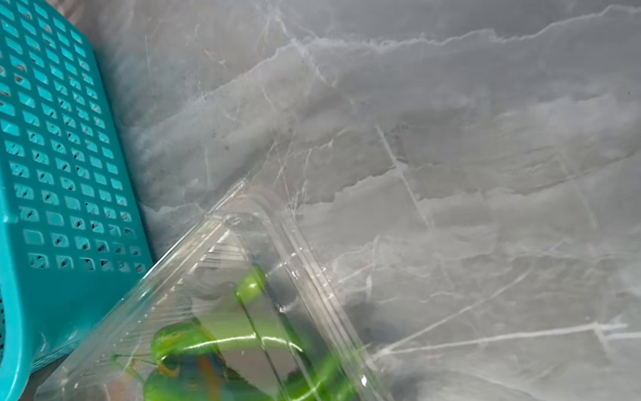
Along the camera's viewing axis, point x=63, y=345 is 16.8cm out.
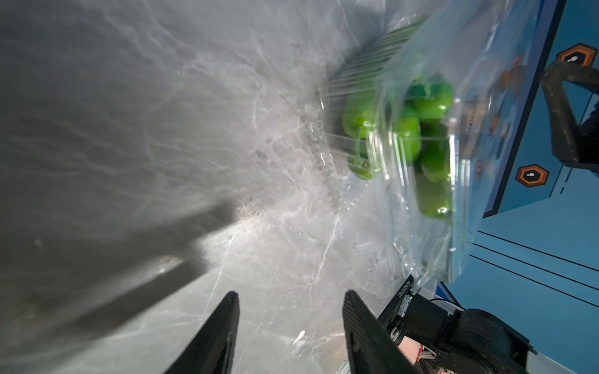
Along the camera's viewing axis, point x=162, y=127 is 7.9cm out.
